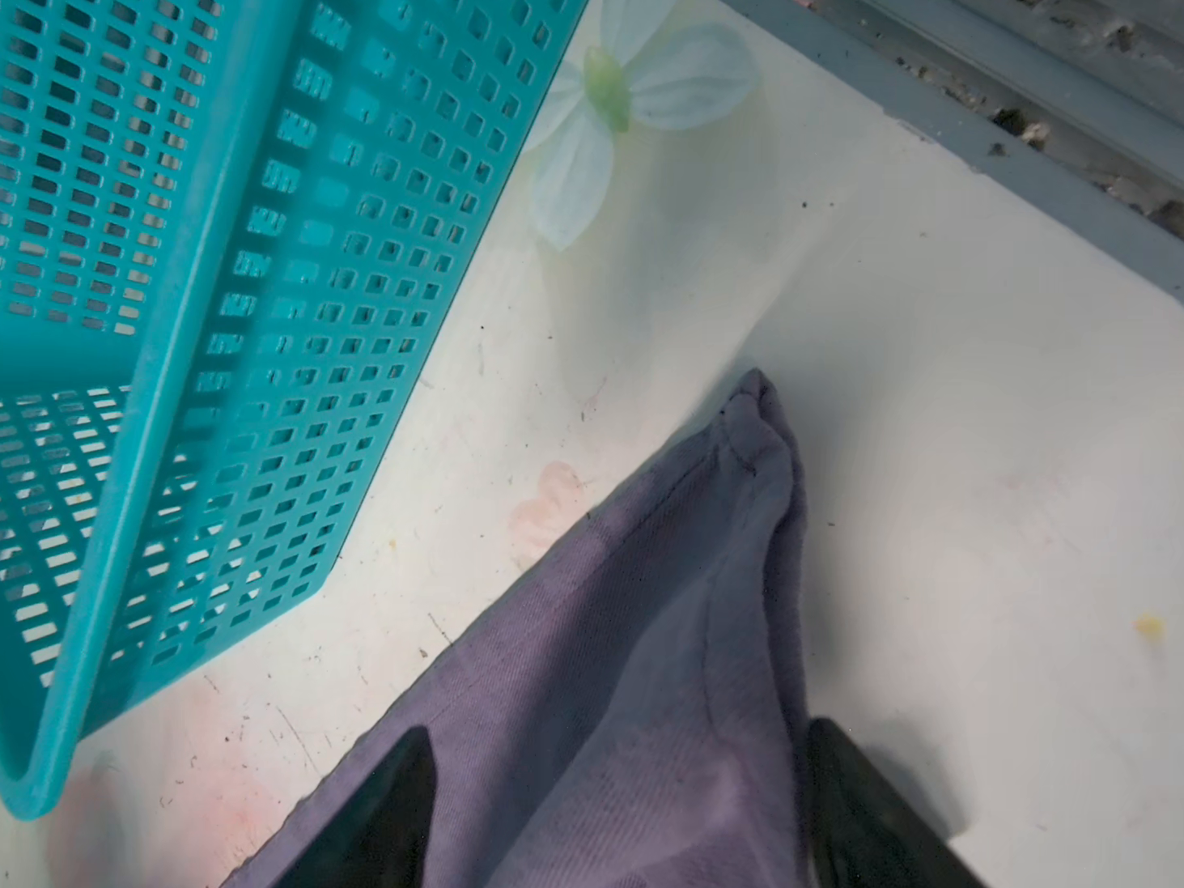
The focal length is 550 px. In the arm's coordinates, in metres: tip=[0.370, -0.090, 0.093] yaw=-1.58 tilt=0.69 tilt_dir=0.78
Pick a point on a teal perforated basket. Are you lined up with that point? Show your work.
Teal perforated basket: pixel (244, 265)
Where the gripper would land, going straight down: (744, 607)
Gap right in the picture: about -0.093 m
Gap up in the picture: about 0.087 m
Picture right, in the arm's axes = (cos(yaw), sin(yaw)) = (cos(-1.58), sin(-1.58)) = (-0.009, -1.000)
Picture up, in the arm's axes = (-sin(yaw), cos(yaw)) = (1.000, -0.009)
Move = gap right * picture right + gap up * picture up = -0.093 * (-0.009, -1.000) + 0.087 * (1.000, -0.009) = (0.088, 0.092) m
New position = tip + move = (0.370, -0.090) + (0.088, 0.092) = (0.458, 0.002) m
Length of the move = sqrt(0.088^2 + 0.092^2) = 0.127 m
Lined up (within 0.02 m)? 0.127 >= 0.02, so no
